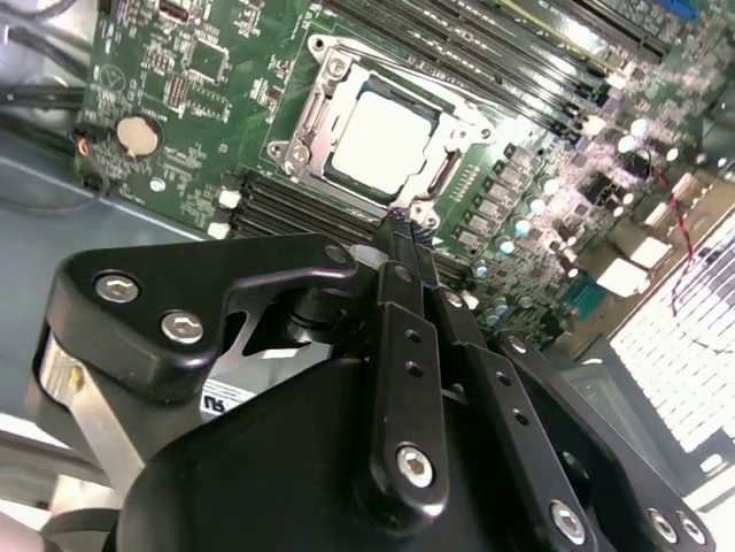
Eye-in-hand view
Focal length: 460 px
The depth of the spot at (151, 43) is 21.3 centimetres.
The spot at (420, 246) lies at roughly 15.0 centimetres from the camera.
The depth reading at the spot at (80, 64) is 23.1 centimetres.
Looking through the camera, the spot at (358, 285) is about 11.5 centimetres away.
